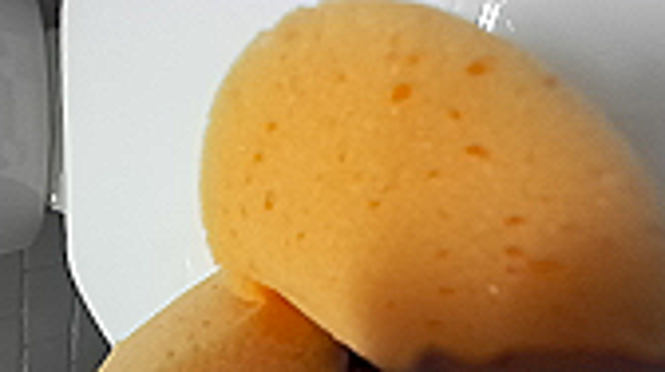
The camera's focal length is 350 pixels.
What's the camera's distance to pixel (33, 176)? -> approx. 409 millimeters
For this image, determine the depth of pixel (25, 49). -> approx. 379 millimeters
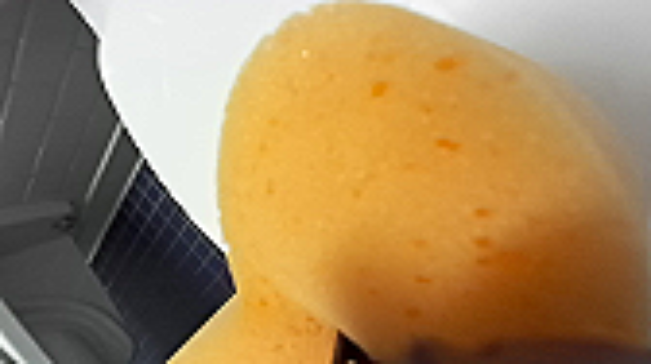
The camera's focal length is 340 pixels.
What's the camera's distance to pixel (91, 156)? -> approx. 806 millimeters
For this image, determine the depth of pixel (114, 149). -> approx. 843 millimeters
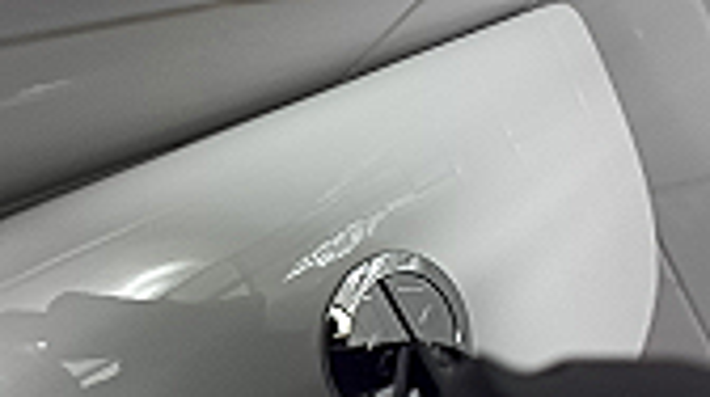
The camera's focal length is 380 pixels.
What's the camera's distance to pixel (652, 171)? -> approx. 269 millimeters
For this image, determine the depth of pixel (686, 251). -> approx. 273 millimeters
